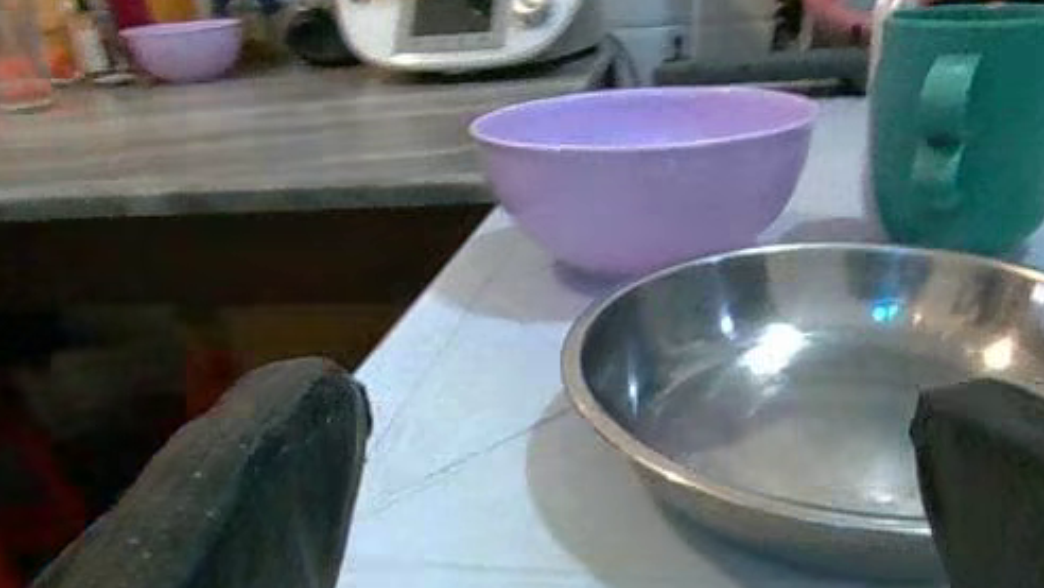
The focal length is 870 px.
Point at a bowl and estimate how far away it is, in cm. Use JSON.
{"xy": [639, 181], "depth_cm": 30.7}
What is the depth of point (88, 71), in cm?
112.0
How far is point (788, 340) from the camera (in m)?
0.281
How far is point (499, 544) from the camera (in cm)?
21.5
